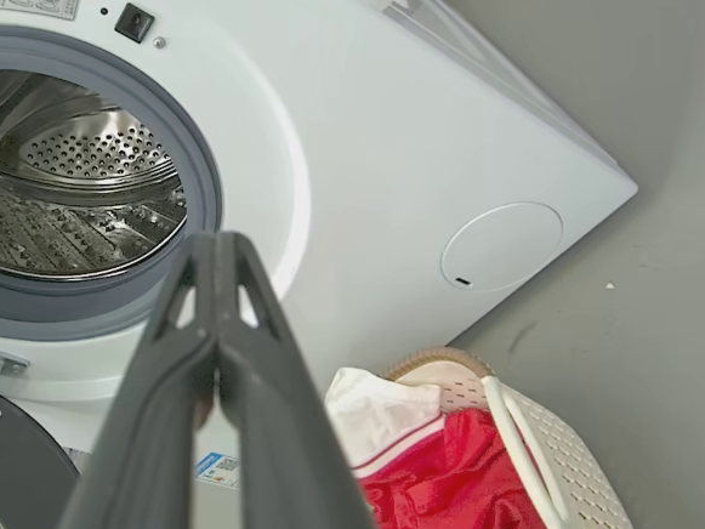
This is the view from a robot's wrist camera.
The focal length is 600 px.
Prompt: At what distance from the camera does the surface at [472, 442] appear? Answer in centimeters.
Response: ~57.7 cm

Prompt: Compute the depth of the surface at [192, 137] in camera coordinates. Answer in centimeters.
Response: ~46.5 cm

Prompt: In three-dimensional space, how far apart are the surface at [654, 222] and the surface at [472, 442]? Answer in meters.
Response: ~0.261 m

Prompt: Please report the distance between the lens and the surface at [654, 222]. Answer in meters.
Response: ~0.618 m

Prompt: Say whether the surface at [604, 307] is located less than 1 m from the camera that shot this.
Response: yes

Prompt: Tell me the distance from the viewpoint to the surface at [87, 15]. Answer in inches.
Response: ~14.9 in

